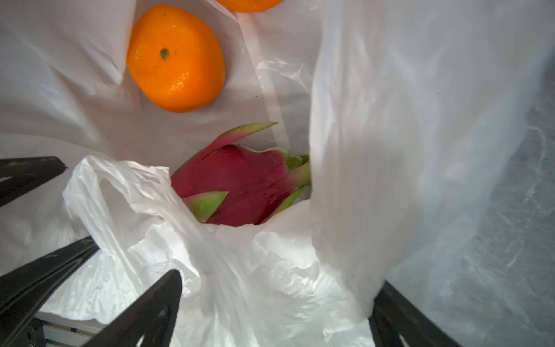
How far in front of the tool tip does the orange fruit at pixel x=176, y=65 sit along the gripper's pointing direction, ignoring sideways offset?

Around 10.1 cm forward.

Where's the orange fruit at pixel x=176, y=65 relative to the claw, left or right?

Left, that's it.

